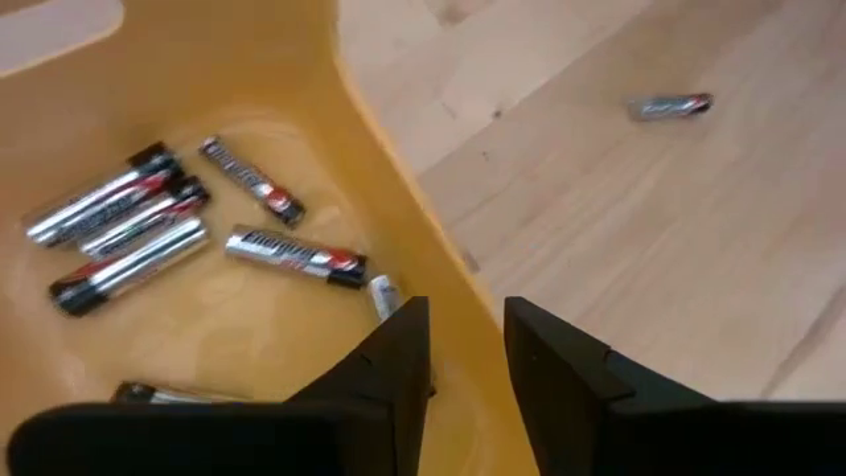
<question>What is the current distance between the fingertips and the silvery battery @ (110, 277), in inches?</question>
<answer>4.6</answer>
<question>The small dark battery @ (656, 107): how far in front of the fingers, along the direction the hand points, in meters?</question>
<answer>0.136</answer>
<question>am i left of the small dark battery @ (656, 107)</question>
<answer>yes</answer>
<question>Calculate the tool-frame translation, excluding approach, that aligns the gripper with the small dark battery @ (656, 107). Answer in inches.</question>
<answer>right: 4.3, up: 1.8</answer>
